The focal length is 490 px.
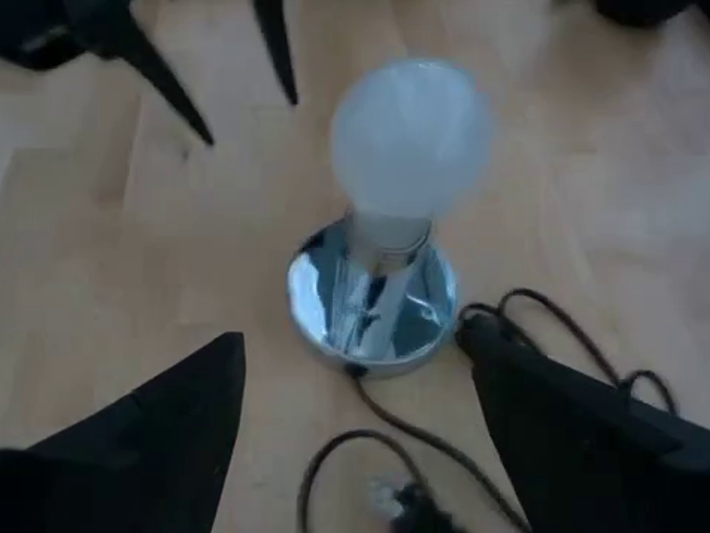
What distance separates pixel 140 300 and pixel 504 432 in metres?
0.235

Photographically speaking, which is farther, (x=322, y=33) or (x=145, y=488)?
(x=322, y=33)

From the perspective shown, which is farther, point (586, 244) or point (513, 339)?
point (586, 244)

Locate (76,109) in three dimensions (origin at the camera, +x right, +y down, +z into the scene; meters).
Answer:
(-0.211, -0.119, 0.349)

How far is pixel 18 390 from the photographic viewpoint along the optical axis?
0.778ft

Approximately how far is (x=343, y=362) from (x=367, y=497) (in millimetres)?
65

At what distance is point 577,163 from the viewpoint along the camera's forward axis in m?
0.365

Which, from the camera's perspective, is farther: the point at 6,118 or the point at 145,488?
the point at 6,118

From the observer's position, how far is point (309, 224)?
1.032ft

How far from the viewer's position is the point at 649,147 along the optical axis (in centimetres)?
38.0

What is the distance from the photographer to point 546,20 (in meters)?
0.459

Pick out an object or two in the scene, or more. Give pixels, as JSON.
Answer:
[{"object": "lightbulb", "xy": [410, 129]}]

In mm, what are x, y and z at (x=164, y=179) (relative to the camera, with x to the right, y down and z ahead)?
(-130, -59, 322)

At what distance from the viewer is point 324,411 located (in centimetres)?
25.0

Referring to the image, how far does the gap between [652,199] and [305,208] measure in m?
0.241

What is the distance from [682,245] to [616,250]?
0.045 m

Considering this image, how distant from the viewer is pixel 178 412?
0.223 ft

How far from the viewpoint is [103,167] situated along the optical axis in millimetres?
322
